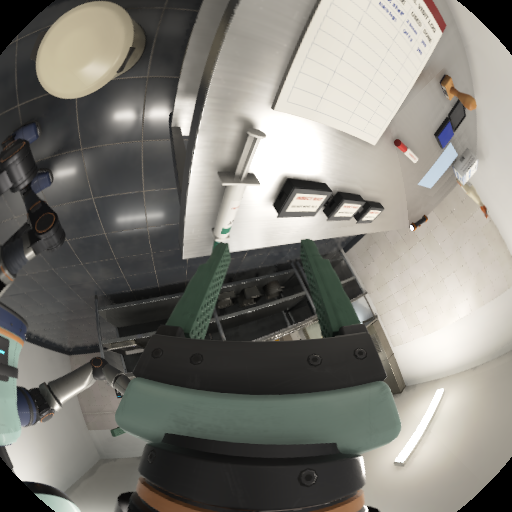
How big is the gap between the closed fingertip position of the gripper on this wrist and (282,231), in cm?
25.8

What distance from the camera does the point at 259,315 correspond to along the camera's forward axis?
8.060 feet

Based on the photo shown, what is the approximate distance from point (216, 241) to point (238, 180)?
0.437 feet

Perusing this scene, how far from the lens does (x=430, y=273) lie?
182.0cm

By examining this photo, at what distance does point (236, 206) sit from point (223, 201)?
0.75 inches

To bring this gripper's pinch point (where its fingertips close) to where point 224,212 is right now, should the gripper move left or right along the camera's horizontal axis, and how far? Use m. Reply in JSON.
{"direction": "left", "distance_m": 0.051}

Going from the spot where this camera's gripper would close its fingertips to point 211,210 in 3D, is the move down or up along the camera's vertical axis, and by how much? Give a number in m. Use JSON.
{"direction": "up", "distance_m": 0.062}

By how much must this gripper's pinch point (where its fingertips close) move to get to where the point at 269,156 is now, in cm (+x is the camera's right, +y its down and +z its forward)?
(1.0, -12.4, 6.5)

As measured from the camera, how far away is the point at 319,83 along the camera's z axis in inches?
5.78

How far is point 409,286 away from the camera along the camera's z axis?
211.6cm

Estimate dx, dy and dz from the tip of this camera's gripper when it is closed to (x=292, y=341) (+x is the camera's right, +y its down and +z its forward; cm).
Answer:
(0.4, 3.4, -10.8)

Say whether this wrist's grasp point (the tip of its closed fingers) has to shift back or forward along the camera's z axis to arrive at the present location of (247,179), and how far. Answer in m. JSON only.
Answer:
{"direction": "forward", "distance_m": 0.066}

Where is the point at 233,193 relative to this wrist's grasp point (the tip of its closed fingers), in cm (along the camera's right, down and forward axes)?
(-3.6, -7.3, 7.0)

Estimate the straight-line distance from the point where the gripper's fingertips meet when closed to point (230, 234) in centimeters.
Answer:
19.7

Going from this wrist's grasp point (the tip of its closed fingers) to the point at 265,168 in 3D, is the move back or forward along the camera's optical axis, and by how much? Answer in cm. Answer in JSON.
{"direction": "forward", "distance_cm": 8.1}

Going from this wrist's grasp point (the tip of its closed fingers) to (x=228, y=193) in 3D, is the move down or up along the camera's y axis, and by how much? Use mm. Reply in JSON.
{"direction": "up", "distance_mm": 74}

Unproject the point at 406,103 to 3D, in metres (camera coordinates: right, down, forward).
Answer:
(0.254, -0.258, 0.188)

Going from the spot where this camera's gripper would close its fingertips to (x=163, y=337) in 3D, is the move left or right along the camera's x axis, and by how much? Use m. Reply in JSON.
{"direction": "left", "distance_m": 0.042}

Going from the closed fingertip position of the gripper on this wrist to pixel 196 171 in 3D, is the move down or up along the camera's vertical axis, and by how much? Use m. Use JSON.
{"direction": "up", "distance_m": 0.096}

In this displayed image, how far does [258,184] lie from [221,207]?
6.3 centimetres
